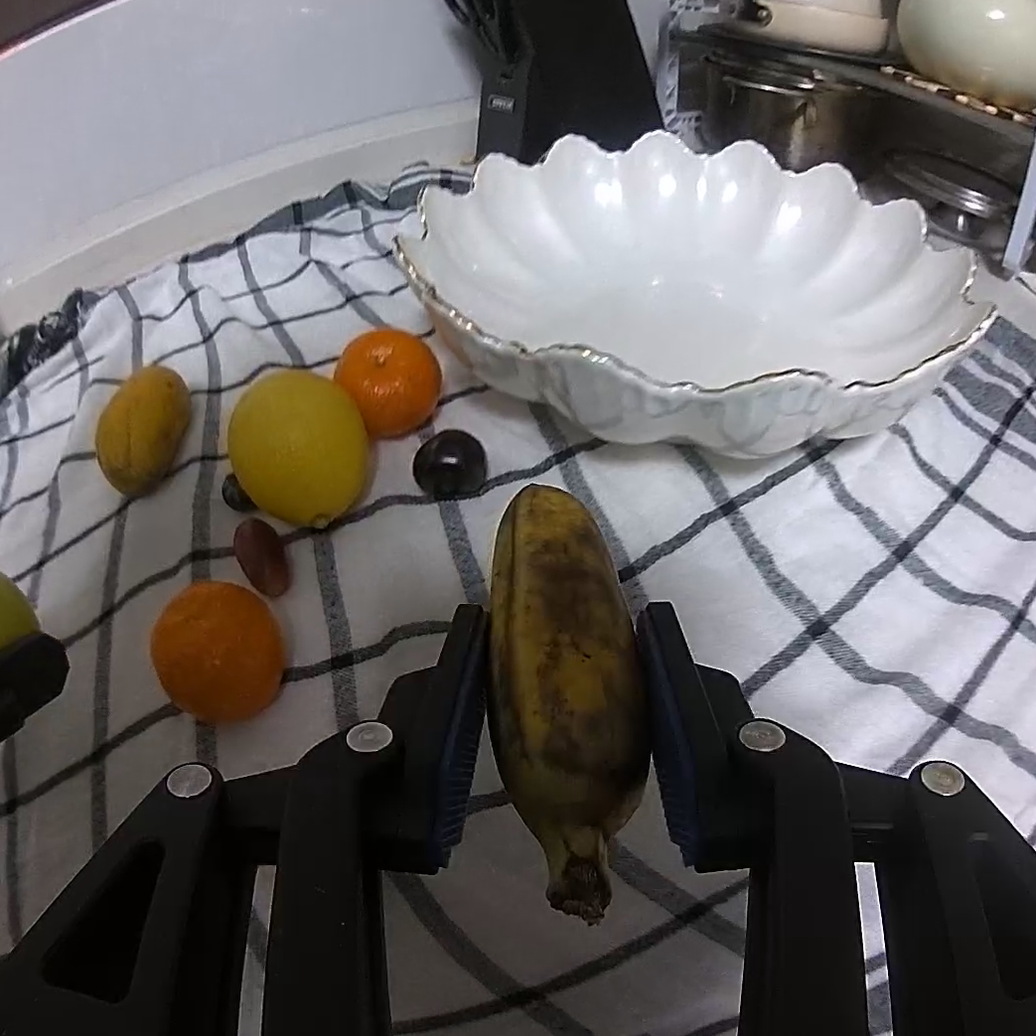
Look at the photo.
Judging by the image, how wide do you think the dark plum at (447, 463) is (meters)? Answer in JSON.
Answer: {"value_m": 0.03}
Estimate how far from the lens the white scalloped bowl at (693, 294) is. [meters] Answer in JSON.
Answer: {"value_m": 0.33}
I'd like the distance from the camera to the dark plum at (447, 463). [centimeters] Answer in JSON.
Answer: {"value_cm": 23}
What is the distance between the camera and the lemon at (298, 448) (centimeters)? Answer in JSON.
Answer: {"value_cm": 20}
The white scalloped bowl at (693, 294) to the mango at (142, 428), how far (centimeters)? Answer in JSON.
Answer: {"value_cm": 30}
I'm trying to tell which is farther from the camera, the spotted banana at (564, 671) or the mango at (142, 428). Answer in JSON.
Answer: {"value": "mango"}
